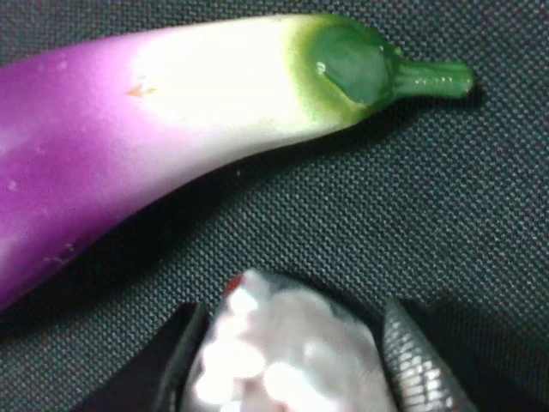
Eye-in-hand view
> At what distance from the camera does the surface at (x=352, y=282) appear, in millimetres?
It's roughly 144 mm from the lens.
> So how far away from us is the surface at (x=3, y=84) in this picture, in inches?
The depth is 4.2 in.
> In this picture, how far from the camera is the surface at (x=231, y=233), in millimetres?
It's about 144 mm away.
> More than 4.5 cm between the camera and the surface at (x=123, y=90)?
Yes.
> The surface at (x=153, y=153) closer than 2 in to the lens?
No.
